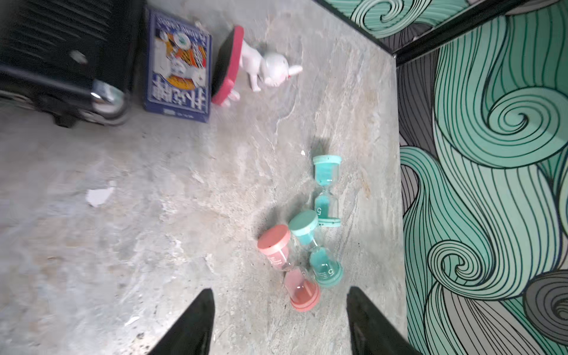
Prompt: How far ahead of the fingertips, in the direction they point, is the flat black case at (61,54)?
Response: The forward offset of the flat black case at (61,54) from the gripper's fingertips along the tool axis is 8 cm.

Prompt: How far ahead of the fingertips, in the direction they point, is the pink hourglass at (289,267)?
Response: The forward offset of the pink hourglass at (289,267) from the gripper's fingertips along the tool axis is 13 cm.

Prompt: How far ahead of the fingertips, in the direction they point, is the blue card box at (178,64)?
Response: The forward offset of the blue card box at (178,64) from the gripper's fingertips along the tool axis is 17 cm.

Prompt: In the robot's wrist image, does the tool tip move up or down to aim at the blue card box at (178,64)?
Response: Judging by the wrist camera, the tool tip reaches alignment with the blue card box at (178,64) by moving up.

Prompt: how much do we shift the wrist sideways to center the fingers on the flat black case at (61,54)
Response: Centering the tool tip on the flat black case at (61,54) calls for a sideways translation of 14 cm to the left.

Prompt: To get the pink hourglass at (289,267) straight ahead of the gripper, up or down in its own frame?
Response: In gripper coordinates, pointing straight at the pink hourglass at (289,267) requires the gripper to move down.

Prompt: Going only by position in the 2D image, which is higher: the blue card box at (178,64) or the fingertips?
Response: The blue card box at (178,64) is higher in the 2D image.

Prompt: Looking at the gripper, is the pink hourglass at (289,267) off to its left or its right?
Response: To line up with the pink hourglass at (289,267), the gripper must shift right.

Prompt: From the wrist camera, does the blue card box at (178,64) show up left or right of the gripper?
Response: Relative to the end effector, the blue card box at (178,64) falls on the left.

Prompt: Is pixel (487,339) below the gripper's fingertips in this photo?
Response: Yes.

